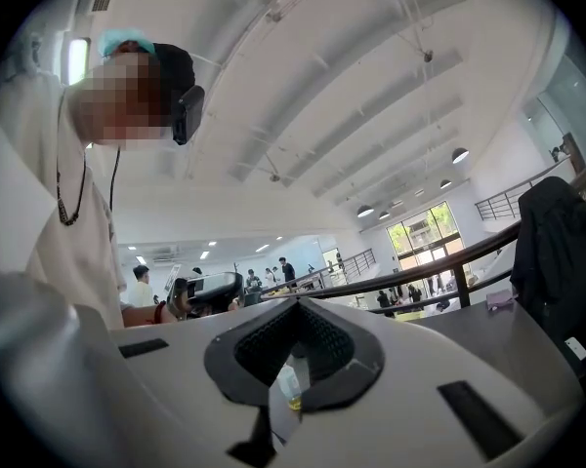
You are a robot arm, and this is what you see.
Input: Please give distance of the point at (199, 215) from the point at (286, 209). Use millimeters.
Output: ~2213 mm
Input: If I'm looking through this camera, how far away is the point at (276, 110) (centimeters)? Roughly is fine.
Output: I'd estimate 196 cm.
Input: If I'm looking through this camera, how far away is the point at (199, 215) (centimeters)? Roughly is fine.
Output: Roughly 249 cm from the viewpoint.
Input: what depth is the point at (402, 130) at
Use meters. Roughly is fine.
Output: It's roughly 2.73 m from the lens.
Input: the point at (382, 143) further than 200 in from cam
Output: no
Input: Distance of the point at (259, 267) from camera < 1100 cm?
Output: yes
